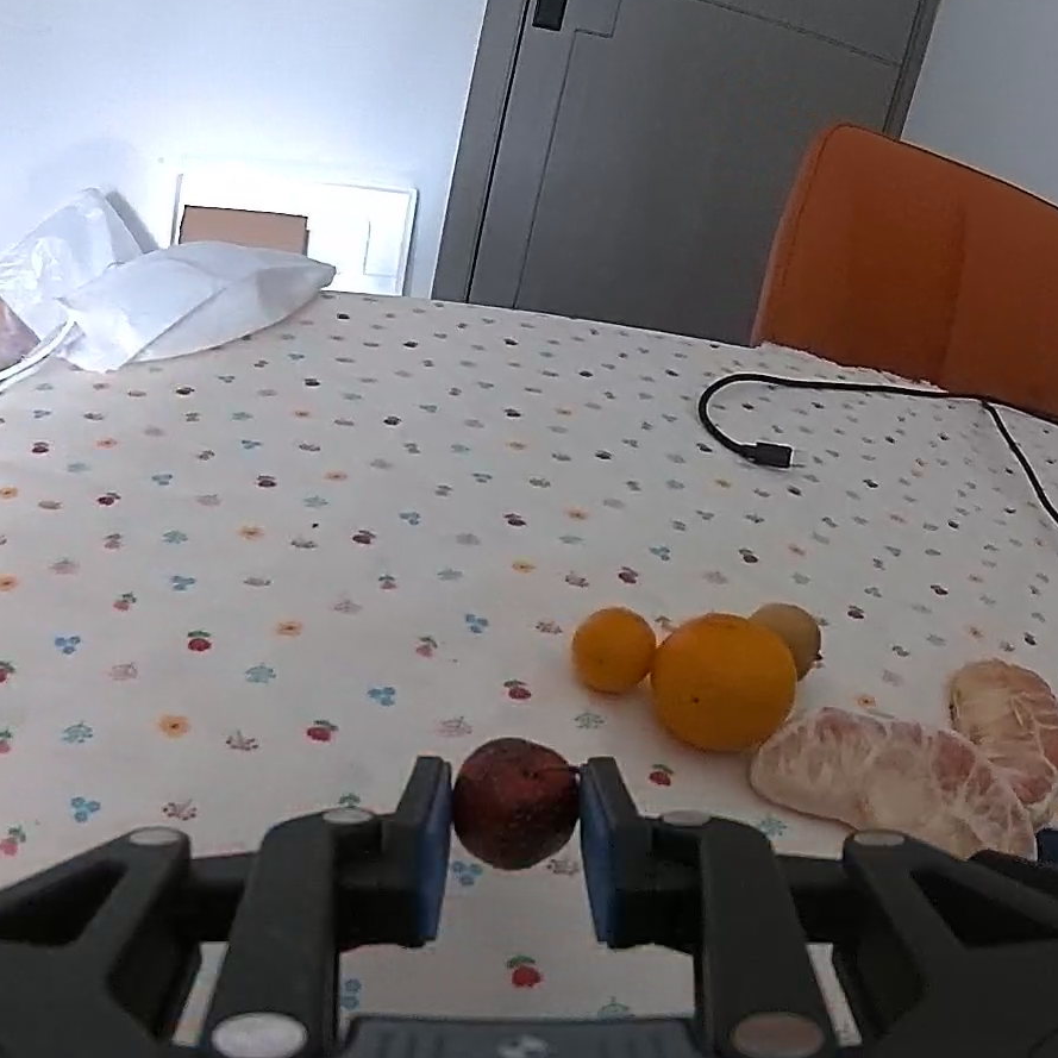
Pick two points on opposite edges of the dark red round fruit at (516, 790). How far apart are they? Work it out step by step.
True size ≈ 2.1 cm
Edge pixels: (516, 738), (516, 870)
Size in the image = 870 - 738 = 132 px
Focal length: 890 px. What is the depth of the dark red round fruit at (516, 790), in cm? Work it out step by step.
Distance from the camera = focal length · true size / size in the image = 890 · 2.1 / 132 = 14.2 cm
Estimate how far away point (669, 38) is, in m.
1.45
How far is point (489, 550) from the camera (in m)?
0.30
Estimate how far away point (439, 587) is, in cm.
27.8
